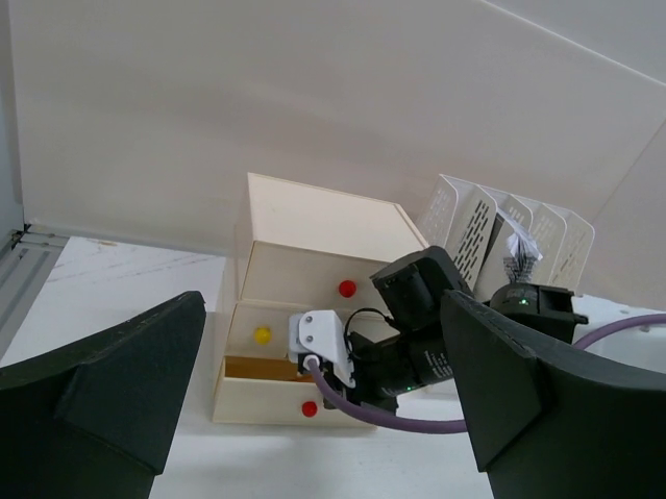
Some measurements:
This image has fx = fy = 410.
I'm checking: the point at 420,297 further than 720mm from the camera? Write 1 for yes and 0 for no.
0

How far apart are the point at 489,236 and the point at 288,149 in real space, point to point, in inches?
15.0in or so.

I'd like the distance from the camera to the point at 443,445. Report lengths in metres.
Roughly 0.560m from the viewpoint.

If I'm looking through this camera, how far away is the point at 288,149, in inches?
Roughly 28.5in.

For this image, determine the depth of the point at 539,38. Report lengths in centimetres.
71.2cm, roughly.

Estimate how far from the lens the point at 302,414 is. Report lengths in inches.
That's 19.9in.

